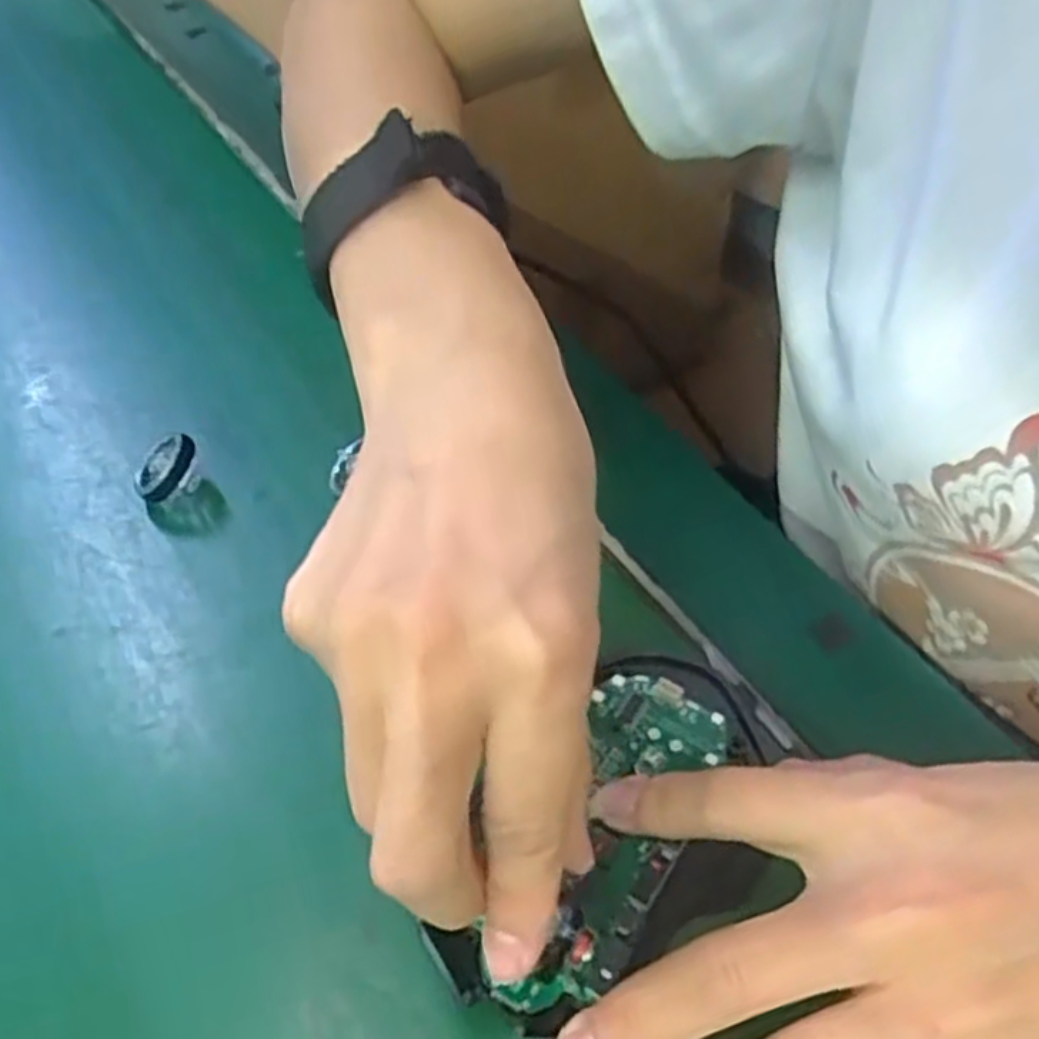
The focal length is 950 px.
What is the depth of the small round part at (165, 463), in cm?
34.0
